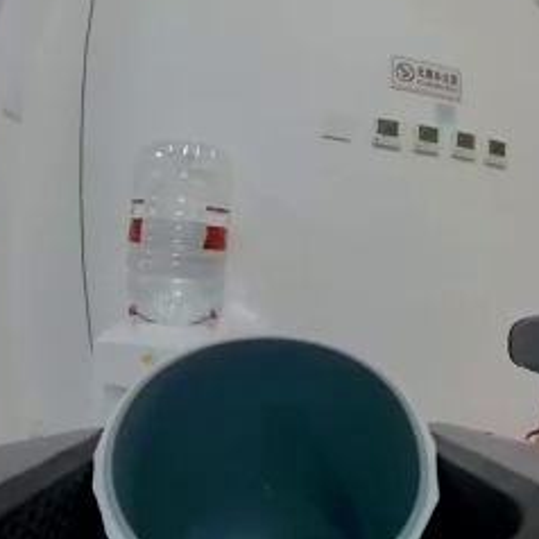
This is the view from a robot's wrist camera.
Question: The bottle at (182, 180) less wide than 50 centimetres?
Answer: yes

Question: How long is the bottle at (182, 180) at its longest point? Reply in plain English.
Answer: At full length, the bottle at (182, 180) measures close to 44 centimetres.

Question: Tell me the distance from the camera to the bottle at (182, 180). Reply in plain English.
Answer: From where the picture was taken, the bottle at (182, 180) is about 76 centimetres away.

